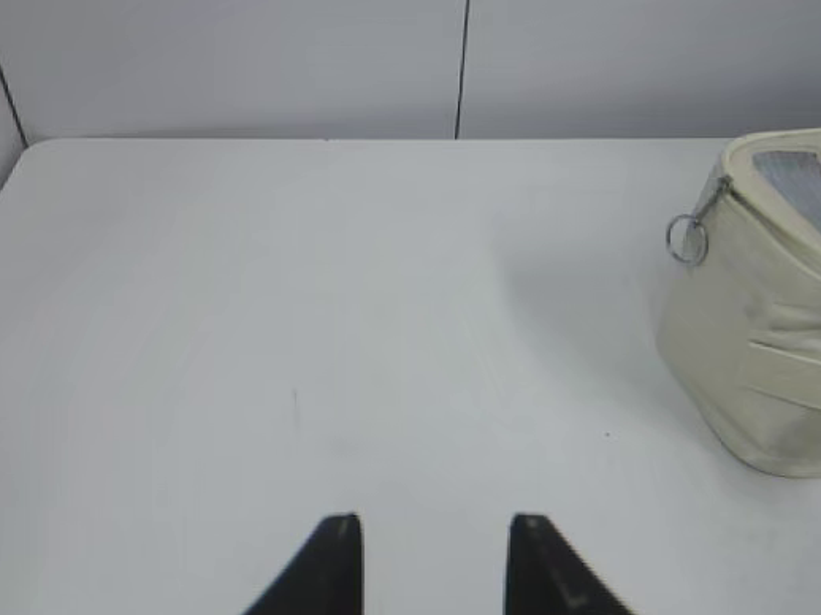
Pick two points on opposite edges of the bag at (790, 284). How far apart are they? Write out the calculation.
Actual size: about 19.5 cm
Opposite edges: (790, 132), (790, 477)
Apparent size = 477 - 132 = 345 px
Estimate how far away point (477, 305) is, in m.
0.546
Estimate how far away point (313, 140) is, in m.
0.700
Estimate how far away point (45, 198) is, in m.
0.618
